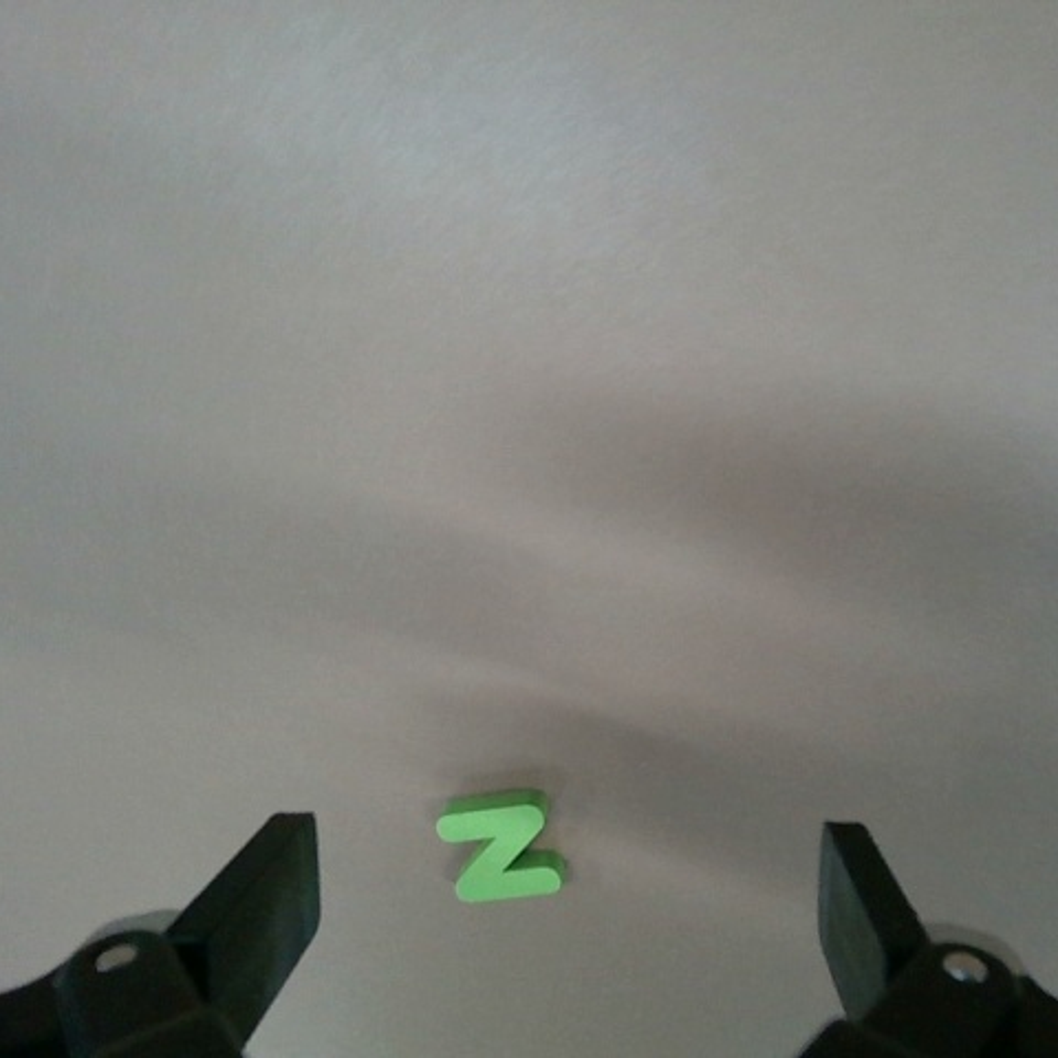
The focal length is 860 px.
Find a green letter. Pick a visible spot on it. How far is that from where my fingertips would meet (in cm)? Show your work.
Where the fingertips would meet: pixel (570, 861), depth: about 16.4 cm
Green letter: pixel (508, 821), depth: about 24.5 cm
Forward = object depth - fingertip depth = 24.5 - 16.4 = 8.1 cm
Right of the fingertips: about -2.3 cm
Down from the fingertips: about 1.9 cm
Straight-line distance = sqrt(forward^2 + right^2 + down^2) = sqrt(8.1^2 + (-2.3)^2 + 1.9^2) = 8.6 cm
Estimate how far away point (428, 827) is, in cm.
25.7
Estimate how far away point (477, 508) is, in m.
0.229
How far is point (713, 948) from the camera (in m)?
0.259
